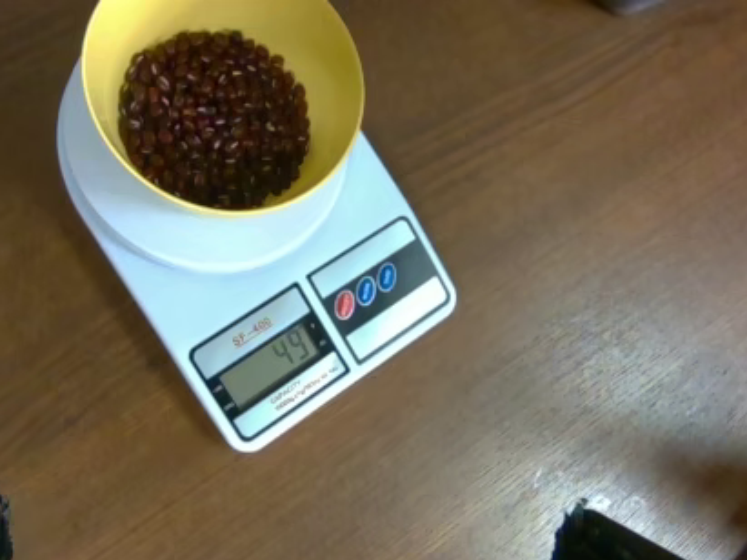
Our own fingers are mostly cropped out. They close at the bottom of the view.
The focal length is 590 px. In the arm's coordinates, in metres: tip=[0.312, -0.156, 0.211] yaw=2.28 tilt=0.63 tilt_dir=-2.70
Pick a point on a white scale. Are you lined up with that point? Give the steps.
White scale: at (284, 297)
Where the gripper would land if it went straight down: (209, 454)
Offset right in the image ≈ 0.036 m
Offset up in the image ≈ 0.081 m
Image right, in the arm's axes = (cos(yaw), sin(yaw)) = (cos(2.28), sin(2.28)) = (-0.651, 0.759)
Image up, in the arm's axes = (-sin(yaw), cos(yaw)) = (-0.759, -0.651)
Move = offset right · image right + offset up · image up = 0.036 · (-0.651, 0.759) + 0.081 · (-0.759, -0.651) = (-0.085, -0.025) m
Target = tip + move = (0.312, -0.156) + (-0.085, -0.025) = (0.227, -0.181) m
Distance to move = √((-0.085)² + (-0.025)²) = 0.089 m
Lined up (within 0.02 m)? 0.089 ≥ 0.02, so no
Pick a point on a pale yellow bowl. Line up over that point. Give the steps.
Pale yellow bowl: at (320, 64)
Where the gripper would land if it went straight down: (209, 454)
Offset right in the image ≈ 0.044 m
Offset up in the image ≈ 0.186 m
Image right, in the arm's axes = (cos(yaw), sin(yaw)) = (cos(2.28), sin(2.28)) = (-0.651, 0.759)
Image up, in the arm's axes = (-sin(yaw), cos(yaw)) = (-0.759, -0.651)
Move = offset right · image right + offset up · image up = 0.044 · (-0.651, 0.759) + 0.186 · (-0.759, -0.651) = (-0.170, -0.088) m
Target = tip + move = (0.312, -0.156) + (-0.170, -0.088) = (0.142, -0.244) m
Distance to move = √((-0.170)² + (-0.088)²) = 0.191 m
Lined up to begin with (within 0.02 m)? 0.191 ≥ 0.02, so no
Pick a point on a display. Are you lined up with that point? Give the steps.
Display: at (288, 351)
Where the gripper would land if it went straight down: (209, 454)
Offset right in the image ≈ 0.039 m
Offset up in the image ≈ 0.053 m
Image right, in the arm's axes = (cos(yaw), sin(yaw)) = (cos(2.28), sin(2.28)) = (-0.651, 0.759)
Image up, in the arm's axes = (-sin(yaw), cos(yaw)) = (-0.759, -0.651)
Move = offset right · image right + offset up · image up = 0.039 · (-0.651, 0.759) + 0.053 · (-0.759, -0.651) = (-0.066, -0.005) m
Target = tip + move = (0.312, -0.156) + (-0.066, -0.005) = (0.246, -0.161) m
Distance to move = √((-0.066)² + (-0.005)²) = 0.066 m
Lined up (within 0.02 m)? 0.066 ≥ 0.02, so no
